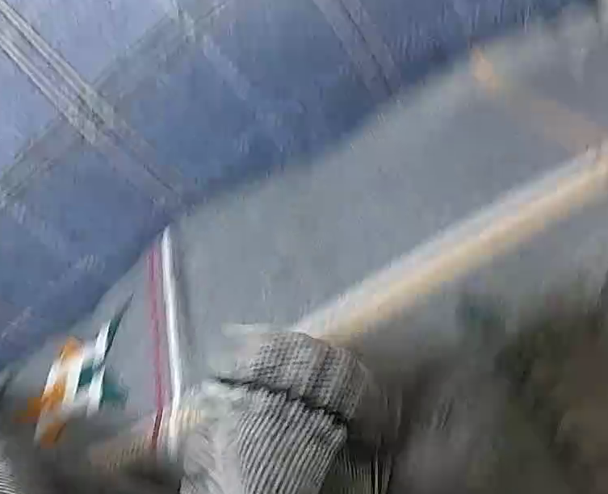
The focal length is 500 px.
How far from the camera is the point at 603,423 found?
0.109 m

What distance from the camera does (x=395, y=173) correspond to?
20.7cm

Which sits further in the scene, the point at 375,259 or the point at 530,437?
the point at 375,259

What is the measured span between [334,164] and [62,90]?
0.158 m

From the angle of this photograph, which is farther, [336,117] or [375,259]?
[336,117]

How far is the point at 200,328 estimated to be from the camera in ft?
0.648

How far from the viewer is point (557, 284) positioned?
14.2 cm

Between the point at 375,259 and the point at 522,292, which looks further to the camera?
the point at 375,259

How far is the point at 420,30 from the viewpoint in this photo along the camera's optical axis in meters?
0.284

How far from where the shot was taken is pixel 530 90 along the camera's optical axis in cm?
21.1

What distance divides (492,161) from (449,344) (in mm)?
85

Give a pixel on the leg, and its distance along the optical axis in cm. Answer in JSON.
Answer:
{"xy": [597, 491], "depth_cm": 9.9}

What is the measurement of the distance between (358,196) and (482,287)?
2.86 inches

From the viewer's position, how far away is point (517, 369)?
0.130m

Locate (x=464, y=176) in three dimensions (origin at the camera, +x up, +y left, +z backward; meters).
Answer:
(0.031, -0.063, -0.189)

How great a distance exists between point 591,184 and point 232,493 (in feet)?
0.522

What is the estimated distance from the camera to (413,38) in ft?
0.937

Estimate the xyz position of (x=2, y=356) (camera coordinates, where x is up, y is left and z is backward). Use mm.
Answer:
(-69, 221, -312)
